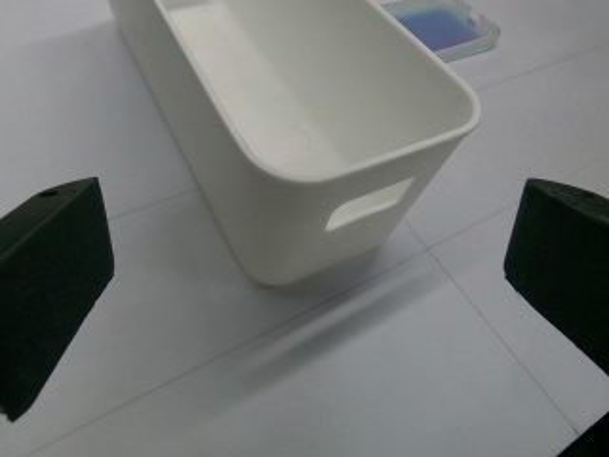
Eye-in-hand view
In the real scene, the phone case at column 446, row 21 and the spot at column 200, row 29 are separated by 9 inches, point to point.
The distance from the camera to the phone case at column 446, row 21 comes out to 15 inches.
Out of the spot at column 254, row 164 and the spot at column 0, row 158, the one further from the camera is the spot at column 0, row 158.
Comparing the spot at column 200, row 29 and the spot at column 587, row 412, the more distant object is the spot at column 200, row 29.
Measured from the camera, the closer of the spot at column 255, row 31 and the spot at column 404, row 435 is the spot at column 404, row 435.
